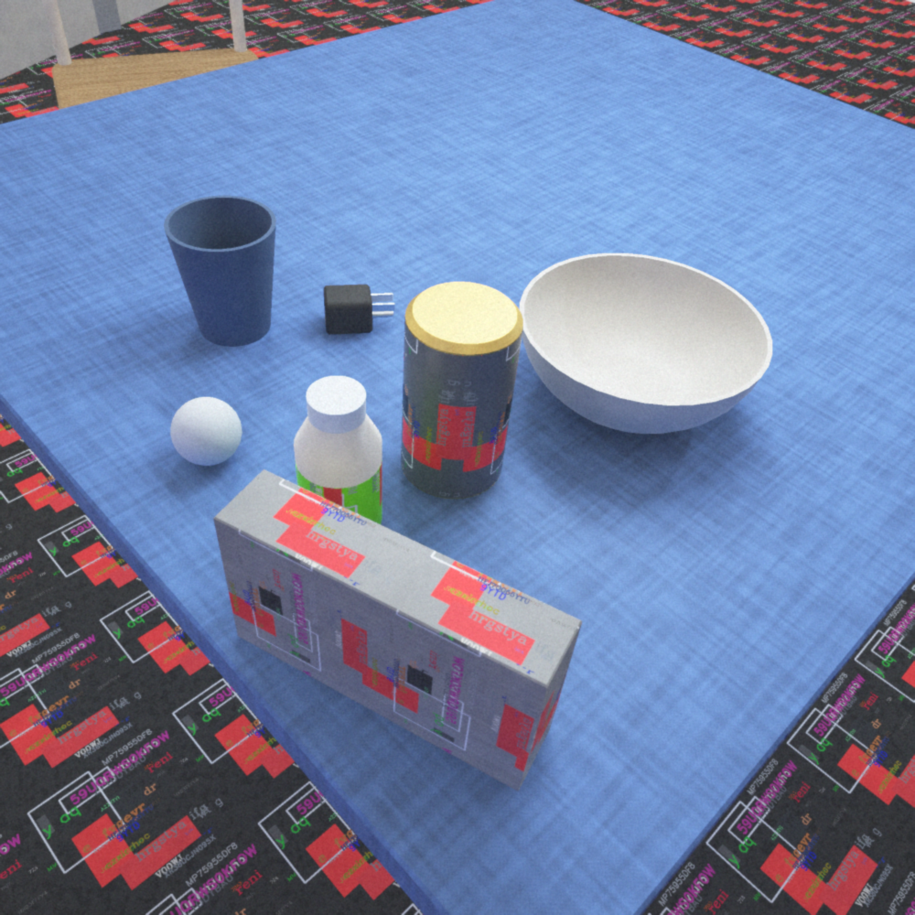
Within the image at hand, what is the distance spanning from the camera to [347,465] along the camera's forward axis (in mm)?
437

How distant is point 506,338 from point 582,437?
5.84 inches

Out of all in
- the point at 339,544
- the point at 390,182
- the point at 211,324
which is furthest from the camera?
the point at 390,182

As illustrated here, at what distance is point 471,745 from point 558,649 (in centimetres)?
8.3

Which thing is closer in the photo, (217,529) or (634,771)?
(217,529)

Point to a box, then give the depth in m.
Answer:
(395, 625), 0.363 m

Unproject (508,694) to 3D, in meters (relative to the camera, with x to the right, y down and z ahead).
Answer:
(0.021, 0.099, 0.353)

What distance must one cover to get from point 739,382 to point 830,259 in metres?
0.271

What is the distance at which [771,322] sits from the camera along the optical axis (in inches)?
27.34

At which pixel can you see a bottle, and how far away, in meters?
(340, 447), 0.433 meters

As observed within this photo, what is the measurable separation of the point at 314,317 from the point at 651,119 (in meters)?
0.530

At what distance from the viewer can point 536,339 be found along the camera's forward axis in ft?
1.994

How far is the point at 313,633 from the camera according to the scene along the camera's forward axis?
0.406 metres

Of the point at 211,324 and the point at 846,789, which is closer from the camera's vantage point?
the point at 211,324

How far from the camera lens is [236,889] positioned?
1.119 m

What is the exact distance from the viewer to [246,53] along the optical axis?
1.942 metres

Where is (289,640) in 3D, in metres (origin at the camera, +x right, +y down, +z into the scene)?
(-0.084, 0.091, 0.424)

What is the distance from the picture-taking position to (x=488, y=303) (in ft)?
1.556

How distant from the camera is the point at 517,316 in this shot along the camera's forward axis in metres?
0.468
